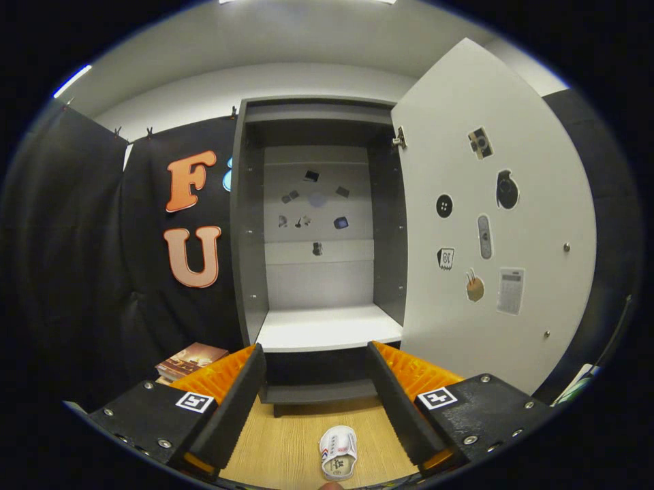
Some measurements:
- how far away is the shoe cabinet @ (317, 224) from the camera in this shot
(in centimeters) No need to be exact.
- 71 cm.
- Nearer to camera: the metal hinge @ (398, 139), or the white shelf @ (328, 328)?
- The metal hinge.
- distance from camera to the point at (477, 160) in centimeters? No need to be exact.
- 24 cm.
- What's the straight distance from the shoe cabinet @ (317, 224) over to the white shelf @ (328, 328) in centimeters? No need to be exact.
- 37 cm.
